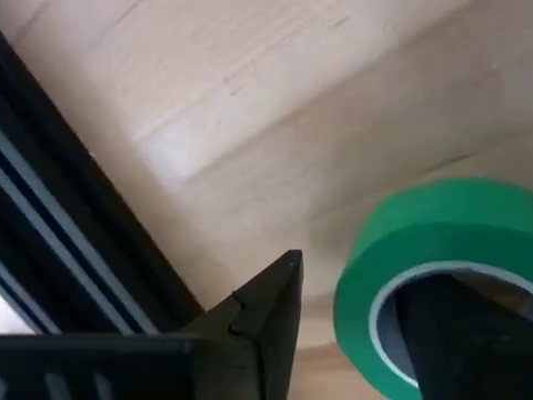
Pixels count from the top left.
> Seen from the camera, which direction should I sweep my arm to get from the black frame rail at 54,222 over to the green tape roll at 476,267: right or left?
right
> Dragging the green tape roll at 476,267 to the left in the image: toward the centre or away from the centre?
toward the centre
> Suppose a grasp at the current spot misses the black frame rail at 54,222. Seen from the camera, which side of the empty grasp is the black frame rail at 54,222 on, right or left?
left
